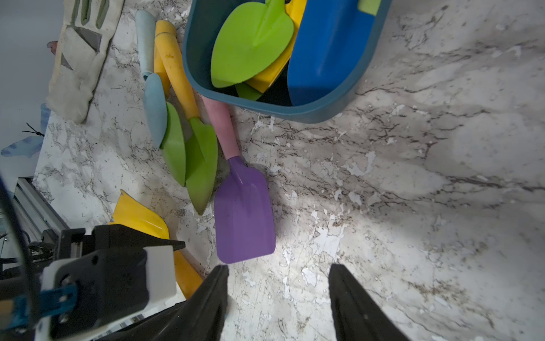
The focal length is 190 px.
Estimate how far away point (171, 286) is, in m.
0.11
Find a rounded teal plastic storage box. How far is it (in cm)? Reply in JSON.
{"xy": [209, 13], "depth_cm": 18.3}
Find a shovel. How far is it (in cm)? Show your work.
Location: (201, 145)
Opposite edges: (174, 35), (209, 199)
Apparent span = sqrt((209 - 174)^2 + (199 - 35)^2) = 168 px
Physical span: about 19.6 cm
Distance from the camera = focal length * physical span / apparent span = 190 * 19.6 / 168 = 22.2 cm
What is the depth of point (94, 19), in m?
0.34
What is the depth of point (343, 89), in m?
0.12
